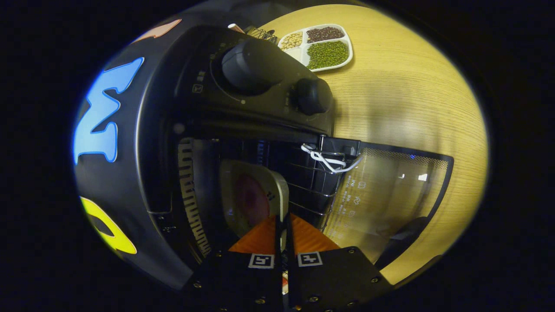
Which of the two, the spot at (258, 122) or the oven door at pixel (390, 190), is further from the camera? oven door at pixel (390, 190)
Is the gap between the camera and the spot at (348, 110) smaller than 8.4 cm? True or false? false
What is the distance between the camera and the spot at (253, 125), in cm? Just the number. 8
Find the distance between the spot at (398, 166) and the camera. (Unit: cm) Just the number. 10
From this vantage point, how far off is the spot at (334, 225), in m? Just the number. 0.17
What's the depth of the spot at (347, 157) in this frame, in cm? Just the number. 12
